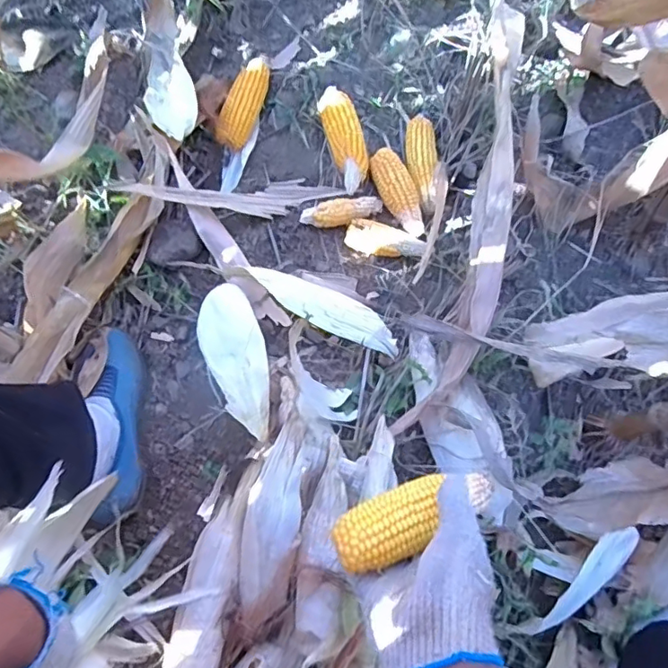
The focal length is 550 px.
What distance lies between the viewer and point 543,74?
33.22 inches

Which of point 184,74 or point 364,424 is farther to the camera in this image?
point 184,74

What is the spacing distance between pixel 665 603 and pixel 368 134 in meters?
0.694

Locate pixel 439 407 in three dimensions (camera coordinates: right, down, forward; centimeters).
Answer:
(11.9, 8.3, 61.6)

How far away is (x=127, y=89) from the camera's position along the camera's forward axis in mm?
896

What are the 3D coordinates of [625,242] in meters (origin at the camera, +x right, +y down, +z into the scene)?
(0.429, -0.134, 0.803)

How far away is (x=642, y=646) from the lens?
0.527 m

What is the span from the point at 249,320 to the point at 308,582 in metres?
0.309

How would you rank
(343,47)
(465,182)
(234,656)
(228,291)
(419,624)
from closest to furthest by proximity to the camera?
1. (419,624)
2. (234,656)
3. (228,291)
4. (465,182)
5. (343,47)

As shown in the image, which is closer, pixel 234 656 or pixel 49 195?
pixel 234 656

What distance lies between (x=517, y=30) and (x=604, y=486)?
0.594 meters

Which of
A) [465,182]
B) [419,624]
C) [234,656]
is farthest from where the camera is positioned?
[465,182]

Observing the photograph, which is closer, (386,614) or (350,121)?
(386,614)

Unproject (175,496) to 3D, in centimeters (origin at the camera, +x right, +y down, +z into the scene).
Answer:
(-18.3, 18.9, 63.2)

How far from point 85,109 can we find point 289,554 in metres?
0.548

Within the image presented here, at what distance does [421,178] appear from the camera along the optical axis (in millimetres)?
767

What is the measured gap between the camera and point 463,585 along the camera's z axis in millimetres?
325

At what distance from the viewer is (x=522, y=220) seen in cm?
77.2

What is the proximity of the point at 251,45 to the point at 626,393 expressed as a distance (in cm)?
82.2

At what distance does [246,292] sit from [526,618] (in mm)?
515

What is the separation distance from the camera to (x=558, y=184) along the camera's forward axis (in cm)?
74.5

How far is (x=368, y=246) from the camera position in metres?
0.749

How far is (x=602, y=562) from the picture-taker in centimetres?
61.3
